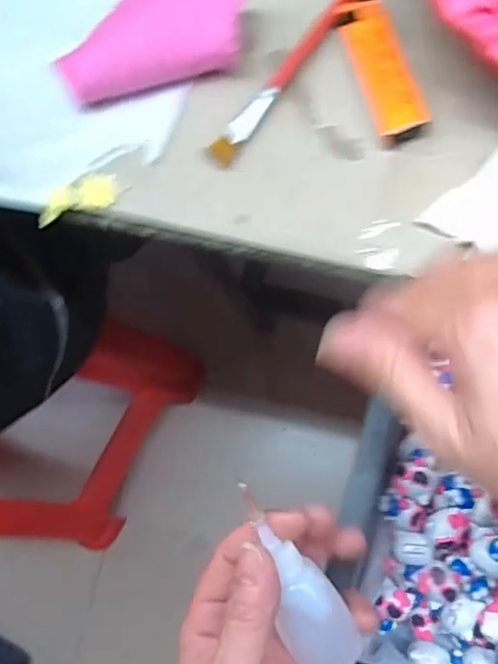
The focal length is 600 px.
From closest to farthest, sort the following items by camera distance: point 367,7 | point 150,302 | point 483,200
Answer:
point 483,200, point 367,7, point 150,302

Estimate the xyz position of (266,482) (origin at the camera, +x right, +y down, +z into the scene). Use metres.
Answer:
(0.035, 0.293, 1.136)

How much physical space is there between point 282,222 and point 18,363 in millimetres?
358

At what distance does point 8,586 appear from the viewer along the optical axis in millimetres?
1047

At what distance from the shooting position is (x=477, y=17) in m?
0.33

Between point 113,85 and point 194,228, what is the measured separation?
0.10 meters

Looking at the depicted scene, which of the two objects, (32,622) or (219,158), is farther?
(32,622)

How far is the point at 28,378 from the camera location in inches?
24.51

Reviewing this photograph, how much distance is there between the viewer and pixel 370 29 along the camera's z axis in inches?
13.35

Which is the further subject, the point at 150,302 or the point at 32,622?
the point at 32,622

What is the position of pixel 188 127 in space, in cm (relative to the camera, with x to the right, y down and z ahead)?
(-3.2, -11.2, 35.9)

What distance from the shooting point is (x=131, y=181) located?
1.177 feet

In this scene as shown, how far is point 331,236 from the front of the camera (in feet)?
1.08

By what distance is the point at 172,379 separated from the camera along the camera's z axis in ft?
3.28

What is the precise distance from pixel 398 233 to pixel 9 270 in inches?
14.50

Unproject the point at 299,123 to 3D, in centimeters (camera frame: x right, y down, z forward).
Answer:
(2.9, -11.2, 34.5)

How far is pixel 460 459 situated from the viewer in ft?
0.58

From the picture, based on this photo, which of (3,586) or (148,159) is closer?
(148,159)

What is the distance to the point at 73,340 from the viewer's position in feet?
2.14

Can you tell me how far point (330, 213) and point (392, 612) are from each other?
249mm

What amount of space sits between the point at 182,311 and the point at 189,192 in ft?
1.98

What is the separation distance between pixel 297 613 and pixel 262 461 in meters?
0.90

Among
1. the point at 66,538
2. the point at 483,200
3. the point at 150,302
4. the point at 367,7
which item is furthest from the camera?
the point at 66,538
